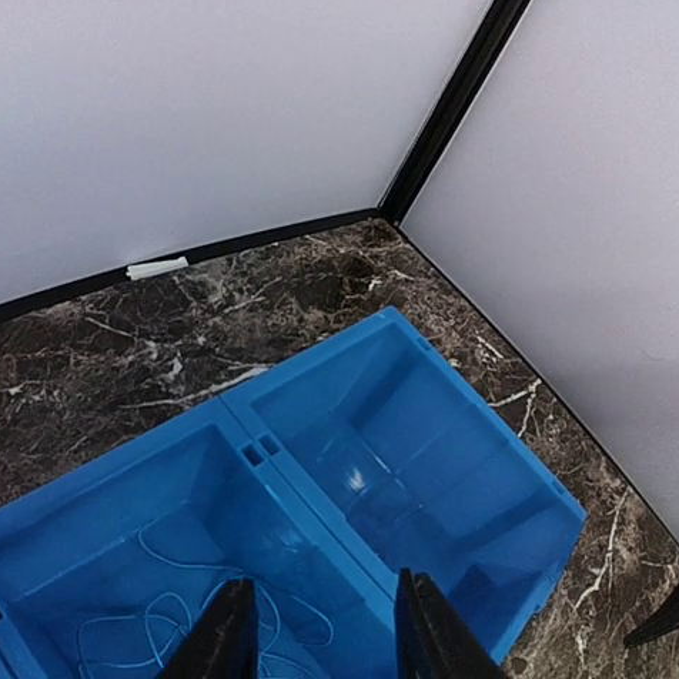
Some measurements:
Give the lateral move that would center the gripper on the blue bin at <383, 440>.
Right by 0.049 meters
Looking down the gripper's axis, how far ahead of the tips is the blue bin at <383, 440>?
Around 0.254 meters
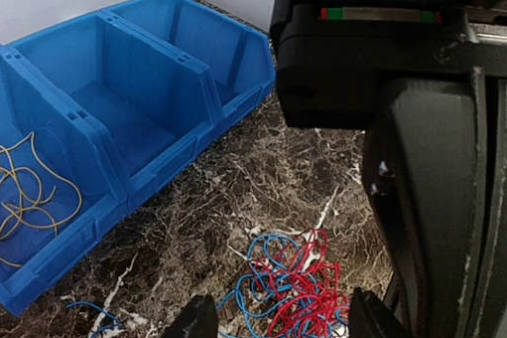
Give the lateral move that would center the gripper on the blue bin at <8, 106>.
Left by 0.335 meters
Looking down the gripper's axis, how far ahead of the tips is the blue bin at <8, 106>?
Around 0.248 meters
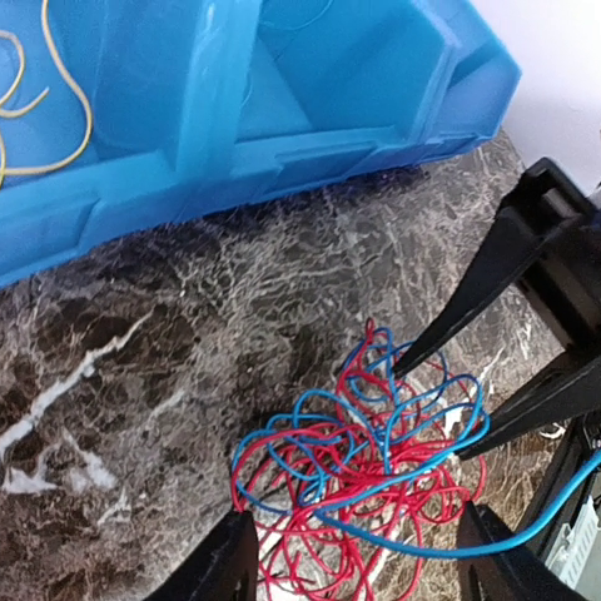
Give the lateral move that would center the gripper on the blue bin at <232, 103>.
Left by 0.041 meters
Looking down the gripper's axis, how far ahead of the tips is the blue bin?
Around 0.081 meters
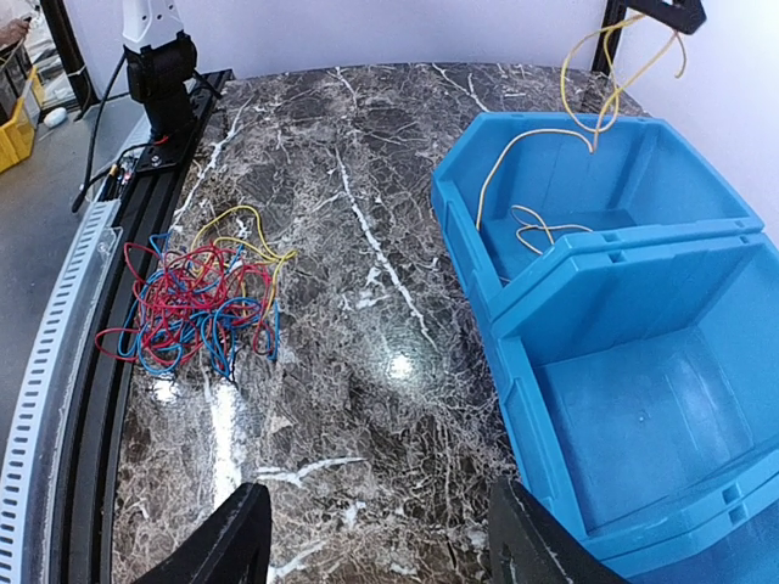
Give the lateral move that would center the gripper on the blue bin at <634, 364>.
Right by 0.203 meters
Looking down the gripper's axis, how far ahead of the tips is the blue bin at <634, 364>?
Around 0.172 meters
